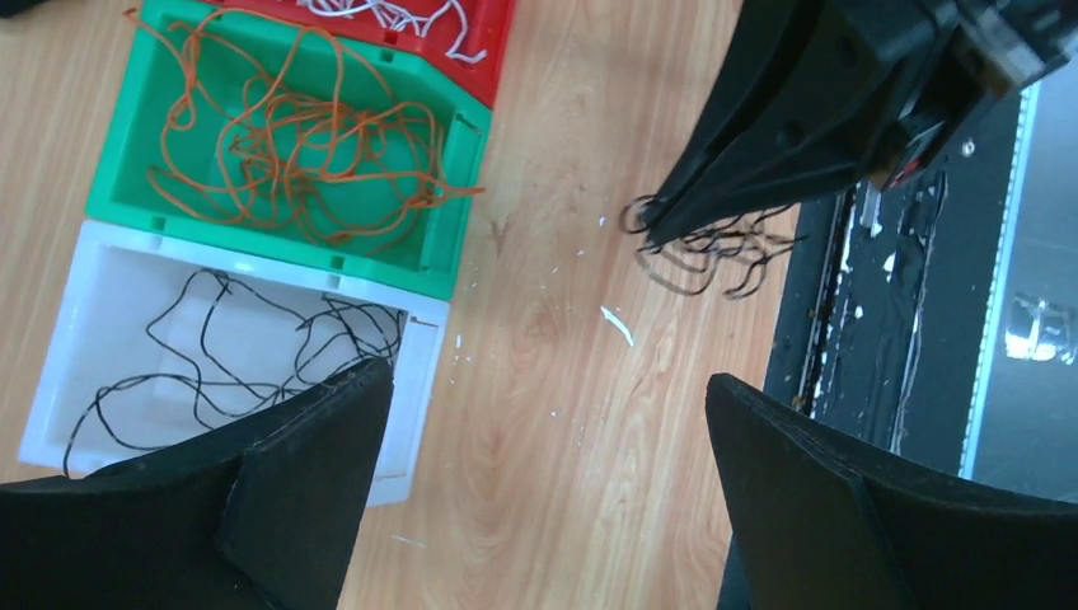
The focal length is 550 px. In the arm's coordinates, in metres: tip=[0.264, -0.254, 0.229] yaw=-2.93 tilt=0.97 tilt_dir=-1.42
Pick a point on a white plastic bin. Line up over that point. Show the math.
White plastic bin: at (132, 266)
Spot straight below the gripper: (524, 368)
Offset right in the picture ≈ -0.210 m
Offset up in the picture ≈ 0.051 m
Picture right, in the arm's axes = (cos(yaw), sin(yaw)) = (cos(-2.93), sin(-2.93)) = (-0.978, -0.210)
Picture up, in the arm's axes = (-sin(yaw), cos(yaw)) = (0.210, -0.978)
Move = offset right × picture right + offset up × picture up = -0.210 × (-0.978, -0.210) + 0.051 × (0.210, -0.978) = (0.216, -0.006) m
Goal = tip + move = (0.264, -0.254) + (0.216, -0.006) = (0.480, -0.260) m
Distance to move = √(0.216² + (-0.006)²) = 0.216 m
Lined up before moving (within 0.02 m)? 0.216 ≥ 0.02, so no
